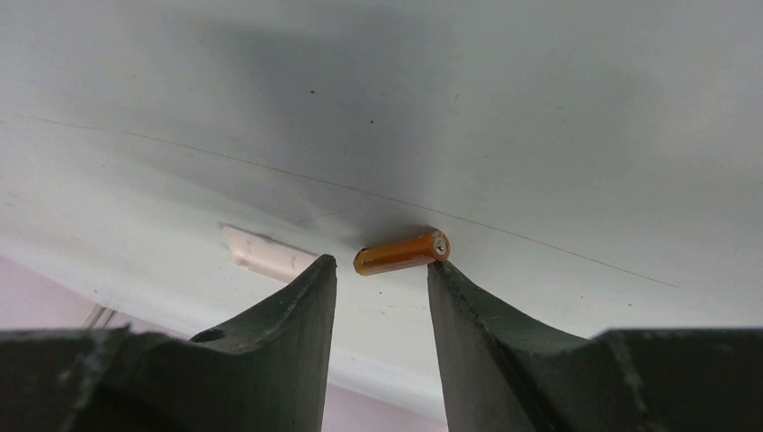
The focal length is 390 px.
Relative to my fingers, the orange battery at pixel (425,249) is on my right.
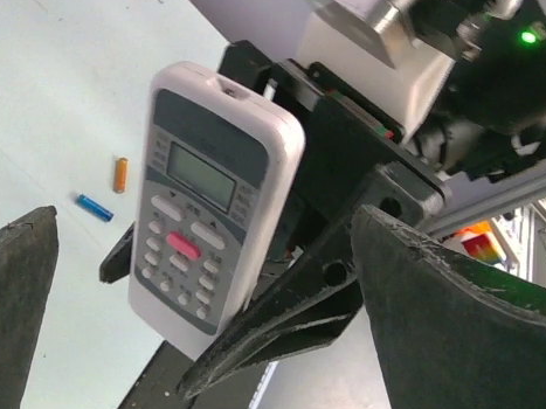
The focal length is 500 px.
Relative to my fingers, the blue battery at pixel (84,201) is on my left.
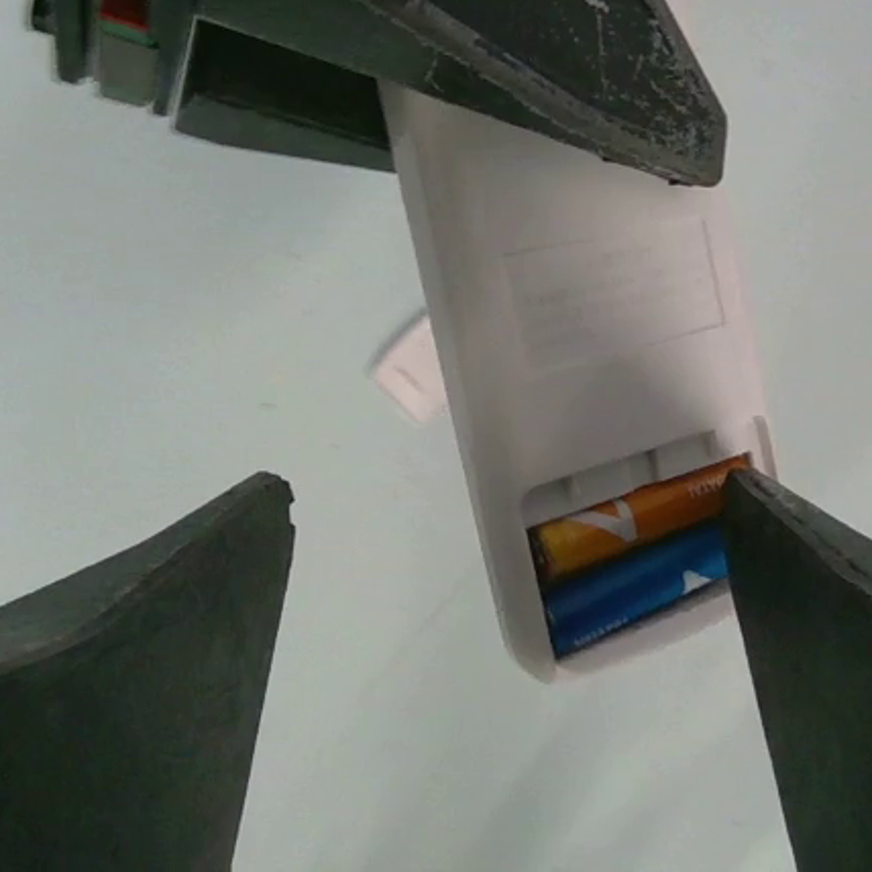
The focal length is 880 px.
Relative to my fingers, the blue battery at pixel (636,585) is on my right.
